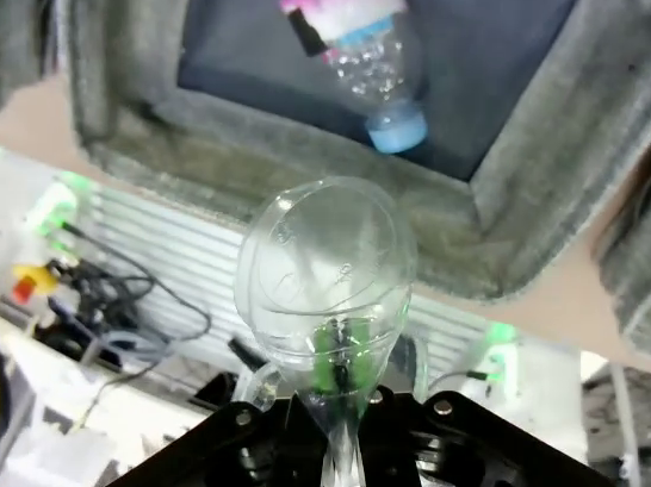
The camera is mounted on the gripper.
(1) Which lies at the greater depth: point (x=338, y=350) or point (x=20, y=32)?
Solution: Point (x=20, y=32).
(2) So how far away from us is point (x=153, y=133) in this picture? [inches] Roughly is fine.
Solution: Roughly 11 in.
(3) Taking depth into account, what's the distance between point (x=117, y=122) and point (x=20, y=32)? [inches] Roughly is fine.
Solution: Roughly 4 in.
